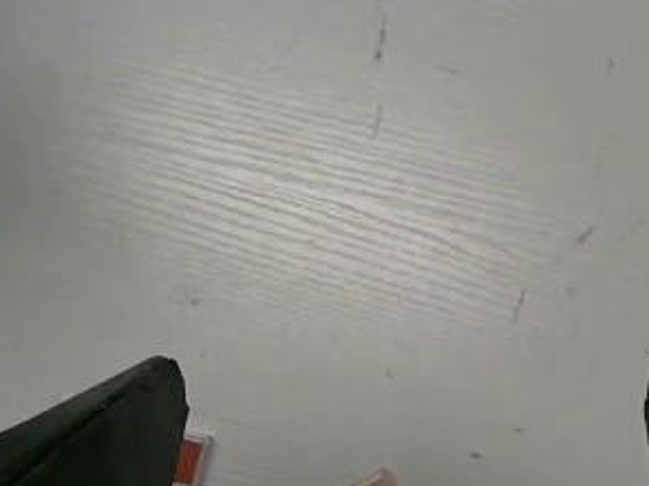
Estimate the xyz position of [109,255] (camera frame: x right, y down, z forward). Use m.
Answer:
(-0.092, 0.006, 0.394)

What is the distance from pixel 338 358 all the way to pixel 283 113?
0.367 feet

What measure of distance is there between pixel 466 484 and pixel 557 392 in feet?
0.189

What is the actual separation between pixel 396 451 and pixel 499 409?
0.050 m

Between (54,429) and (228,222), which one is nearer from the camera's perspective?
(54,429)

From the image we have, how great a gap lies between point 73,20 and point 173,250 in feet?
0.365

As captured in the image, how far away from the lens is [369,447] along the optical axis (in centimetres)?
37.8

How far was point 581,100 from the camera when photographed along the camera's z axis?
1.272 ft

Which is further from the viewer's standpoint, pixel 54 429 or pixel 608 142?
pixel 608 142

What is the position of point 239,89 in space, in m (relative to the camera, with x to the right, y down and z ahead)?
(-0.036, -0.068, 0.398)

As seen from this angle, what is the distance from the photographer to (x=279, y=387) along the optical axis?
0.383 metres

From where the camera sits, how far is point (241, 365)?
0.386 m

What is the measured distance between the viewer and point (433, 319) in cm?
38.2

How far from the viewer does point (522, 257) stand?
382mm

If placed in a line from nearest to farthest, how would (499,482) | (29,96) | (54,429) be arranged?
(54,429) < (499,482) < (29,96)

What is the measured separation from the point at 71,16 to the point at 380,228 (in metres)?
0.166

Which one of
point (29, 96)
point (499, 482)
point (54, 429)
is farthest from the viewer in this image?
point (29, 96)

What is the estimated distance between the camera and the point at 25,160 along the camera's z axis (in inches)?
15.78

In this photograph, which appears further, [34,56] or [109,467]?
[34,56]

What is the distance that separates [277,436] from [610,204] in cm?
18.2

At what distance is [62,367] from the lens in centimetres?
39.1

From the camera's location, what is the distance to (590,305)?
0.378 m

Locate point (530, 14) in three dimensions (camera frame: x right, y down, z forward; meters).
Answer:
(0.095, -0.105, 0.393)
